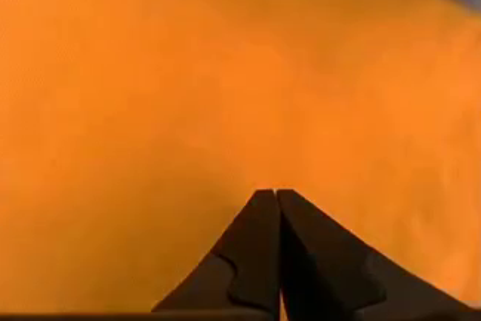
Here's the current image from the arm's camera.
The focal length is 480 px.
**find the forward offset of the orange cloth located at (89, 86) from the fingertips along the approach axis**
0.4 inches

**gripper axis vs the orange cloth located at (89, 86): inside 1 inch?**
no

